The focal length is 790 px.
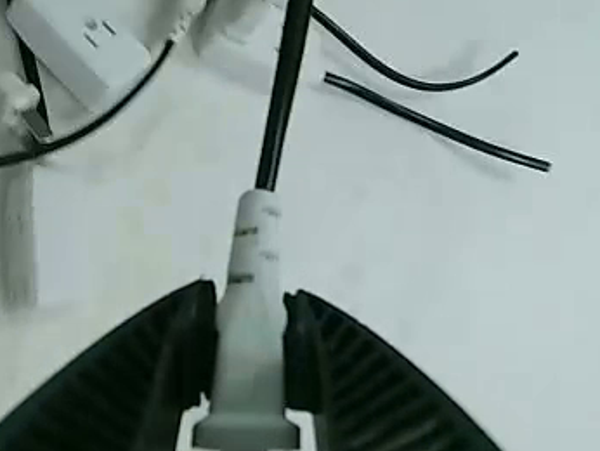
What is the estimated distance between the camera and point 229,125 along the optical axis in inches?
13.45

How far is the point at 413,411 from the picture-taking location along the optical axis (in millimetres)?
104

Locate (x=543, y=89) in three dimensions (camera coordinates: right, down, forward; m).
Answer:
(0.134, -0.075, 0.437)

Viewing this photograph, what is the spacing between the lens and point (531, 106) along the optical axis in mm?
429

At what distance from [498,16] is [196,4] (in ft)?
0.628

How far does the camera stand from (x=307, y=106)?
1.192ft

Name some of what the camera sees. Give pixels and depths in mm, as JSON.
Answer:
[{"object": "white two-prong plug", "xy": [245, 389], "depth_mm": 122}]

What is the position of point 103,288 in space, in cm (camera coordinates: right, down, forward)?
(-7.5, 2.4, 29.8)

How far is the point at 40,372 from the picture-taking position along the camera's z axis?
282 mm

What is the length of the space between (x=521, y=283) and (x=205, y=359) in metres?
0.295

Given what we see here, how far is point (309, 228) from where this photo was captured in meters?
0.347

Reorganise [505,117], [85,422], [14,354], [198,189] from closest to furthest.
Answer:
[85,422]
[14,354]
[198,189]
[505,117]

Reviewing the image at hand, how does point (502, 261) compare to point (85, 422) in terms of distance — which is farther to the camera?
point (502, 261)

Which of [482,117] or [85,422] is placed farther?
[482,117]

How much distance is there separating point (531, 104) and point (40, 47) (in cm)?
26.1

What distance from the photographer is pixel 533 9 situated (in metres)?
0.449

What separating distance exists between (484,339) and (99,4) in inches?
9.00

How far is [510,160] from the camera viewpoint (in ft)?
1.318
